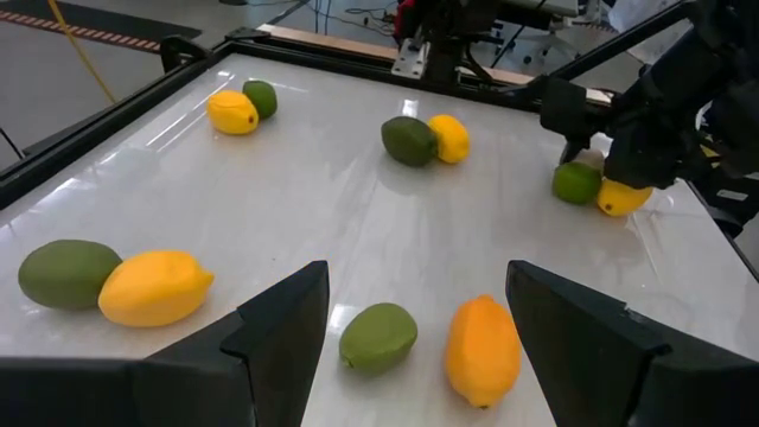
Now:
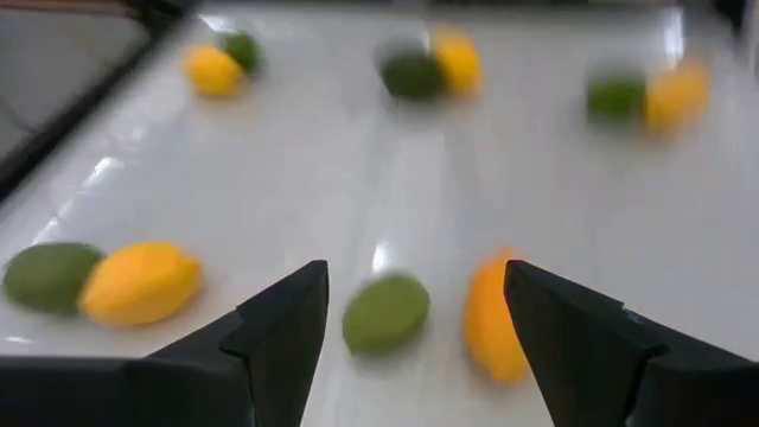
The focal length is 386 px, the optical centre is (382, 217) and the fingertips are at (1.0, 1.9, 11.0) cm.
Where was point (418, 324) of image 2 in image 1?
[406, 350]
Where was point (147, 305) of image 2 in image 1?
[160, 308]
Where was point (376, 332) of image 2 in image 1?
[369, 351]
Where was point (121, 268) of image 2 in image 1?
[146, 270]
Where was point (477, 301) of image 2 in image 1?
[458, 333]
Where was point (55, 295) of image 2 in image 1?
[74, 292]
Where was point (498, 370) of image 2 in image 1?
[477, 394]
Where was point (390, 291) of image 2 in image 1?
[383, 313]
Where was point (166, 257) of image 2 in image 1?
[185, 265]
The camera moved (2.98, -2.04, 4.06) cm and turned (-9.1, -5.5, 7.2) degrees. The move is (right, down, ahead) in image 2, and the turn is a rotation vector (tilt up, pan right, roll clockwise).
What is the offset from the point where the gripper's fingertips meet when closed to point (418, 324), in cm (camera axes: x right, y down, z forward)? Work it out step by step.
Same point in image 1: (406, 350)
Lens distortion: small
With the camera's turn undone = (406, 350) rotated by (9.1, 5.5, -7.2) degrees = (454, 280)
Parallax in y = 280 - 324 = -44 px
Pixels from centre = 280 - 217 = 63 px
Depth = (focal length * move down - pixels from centre * move ahead) / parallax = (386 * (-2.04) - 63 * 4.06) / (-44) = (-787.44 - 255.78) / (-44) = -1043.22 / (-44) = 23.7 cm
Right of the camera = (x - centre x) * depth / focal length = (418 - 382) * 23.7 / 386 = 2.2 cm
Down from the camera = (y - centre y) * depth / focal length = (324 - 217) * 23.7 / 386 = 6.6 cm
Offset = (right, down, depth) - fingertips = (2.2, 6.6, 23.7) - (1.0, 1.9, 11.0) = (1.2, 4.7, 12.7) cm
Would closing now pinch that exact spot? no
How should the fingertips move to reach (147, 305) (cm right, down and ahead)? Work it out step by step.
Same point in image 1: (160, 308)
Lens distortion: small
With the camera's turn undone = (160, 308) rotated by (9.1, 5.5, -7.2) degrees = (220, 265)
Parallax in x = 220 - 147 = 73 px
Pixels from centre = 220 - 382 = -162 px
Depth = (focal length * move right - pixels from centre * move ahead) / parallax = (386 * 2.98 - (-162) * 4.06) / 73 = (1150.28 - (-657.72)) / 73 = 1808 / 73 = 24.8 cm
Right of the camera ≈ -15.3 cm
Down from the camera ≈ 5.7 cm
Offset = (right, down, depth) - fingertips = (-15.3, 5.7, 24.8) - (1.0, 1.9, 11.0) = (-16.3, 3.8, 13.8) cm
Would closing now pinch that exact spot? no
